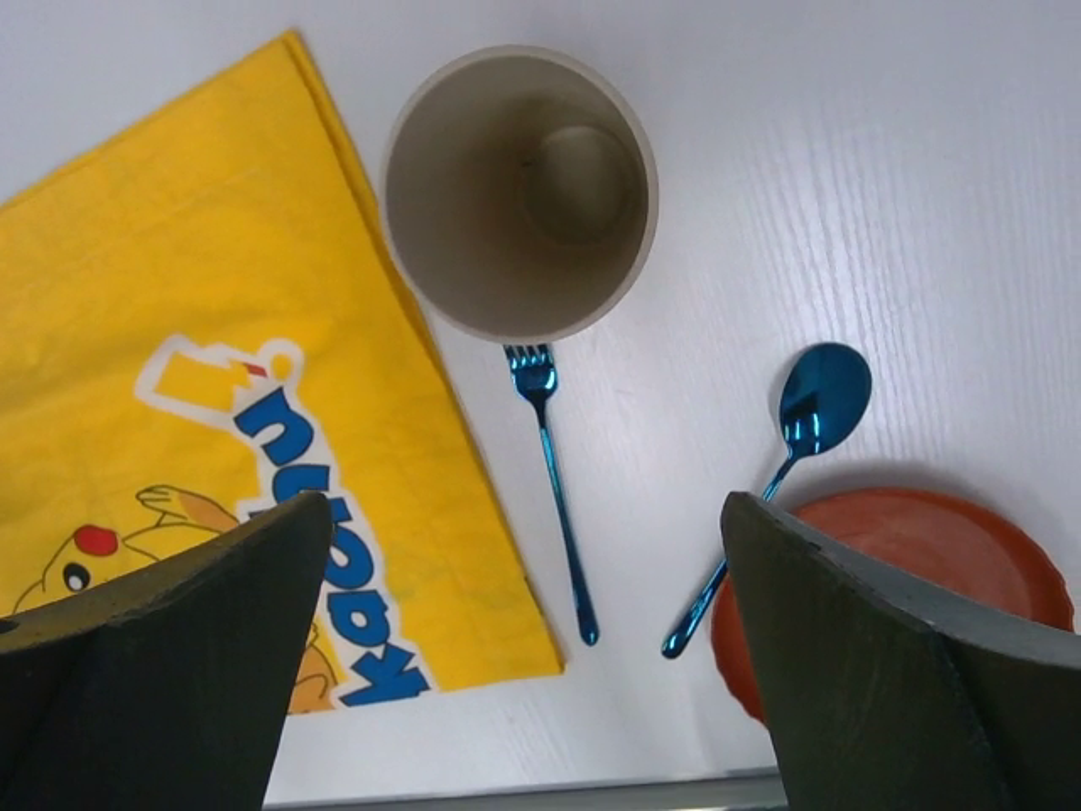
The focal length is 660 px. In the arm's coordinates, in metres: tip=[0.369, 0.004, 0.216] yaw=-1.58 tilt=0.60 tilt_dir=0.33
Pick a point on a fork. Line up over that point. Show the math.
Fork: pixel (534, 375)
Spot straight below the gripper: (616, 332)
Gap right in the picture: about -0.042 m
Gap up in the picture: about -0.025 m
Picture right, in the arm's axes = (cos(yaw), sin(yaw)) = (cos(-1.58), sin(-1.58)) = (-0.009, -1.000)
Picture up, in the arm's axes = (-sin(yaw), cos(yaw)) = (1.000, -0.009)
Move = gap right * picture right + gap up * picture up = -0.042 * (-0.009, -1.000) + (-0.025) * (1.000, -0.009) = (-0.025, 0.042) m
New position = tip + move = (0.369, 0.004) + (-0.025, 0.042) = (0.344, 0.046) m
Distance to move = sqrt((-0.025)^2 + 0.042^2) = 0.049 m
Lined up before the move (within 0.02 m)? 0.049 >= 0.02, so no
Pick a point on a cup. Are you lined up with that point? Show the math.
Cup: pixel (519, 185)
Spot straight below the gripper: (616, 332)
Gap right in the picture: about -0.049 m
Gap up in the picture: about 0.071 m
Picture right, in the arm's axes = (cos(yaw), sin(yaw)) = (cos(-1.58), sin(-1.58)) = (-0.009, -1.000)
Picture up, in the arm's axes = (-sin(yaw), cos(yaw)) = (1.000, -0.009)
Move = gap right * picture right + gap up * picture up = -0.049 * (-0.009, -1.000) + 0.071 * (1.000, -0.009) = (0.071, 0.048) m
New position = tip + move = (0.369, 0.004) + (0.071, 0.048) = (0.440, 0.052) m
Distance to move = sqrt(0.071^2 + 0.048^2) = 0.086 m
Lined up (within 0.02 m)? 0.086 >= 0.02, so no
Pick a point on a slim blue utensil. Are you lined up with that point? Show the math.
Slim blue utensil: pixel (828, 387)
Spot straight below the gripper: (616, 332)
Gap right in the picture: about 0.105 m
Gap up in the picture: about -0.022 m
Picture right, in the arm's axes = (cos(yaw), sin(yaw)) = (cos(-1.58), sin(-1.58)) = (-0.009, -1.000)
Picture up, in the arm's axes = (-sin(yaw), cos(yaw)) = (1.000, -0.009)
Move = gap right * picture right + gap up * picture up = 0.105 * (-0.009, -1.000) + (-0.022) * (1.000, -0.009) = (-0.023, -0.105) m
New position = tip + move = (0.369, 0.004) + (-0.023, -0.105) = (0.346, -0.101) m
Distance to move = sqrt((-0.023)^2 + (-0.105)^2) = 0.107 m
Lined up (within 0.02 m)? 0.107 >= 0.02, so no
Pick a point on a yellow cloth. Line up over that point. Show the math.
Yellow cloth: pixel (220, 353)
Spot straight below the gripper: (616, 332)
Gap right in the picture: about -0.230 m
Gap up in the picture: about -0.023 m
Picture right, in the arm's axes = (cos(yaw), sin(yaw)) = (cos(-1.58), sin(-1.58)) = (-0.009, -1.000)
Picture up, in the arm's axes = (-sin(yaw), cos(yaw)) = (1.000, -0.009)
Move = gap right * picture right + gap up * picture up = -0.230 * (-0.009, -1.000) + (-0.023) * (1.000, -0.009) = (-0.021, 0.230) m
New position = tip + move = (0.369, 0.004) + (-0.021, 0.230) = (0.348, 0.234) m
Distance to move = sqrt((-0.021)^2 + 0.230^2) = 0.231 m
Lined up before the move (within 0.02 m)? 0.231 >= 0.02, so no
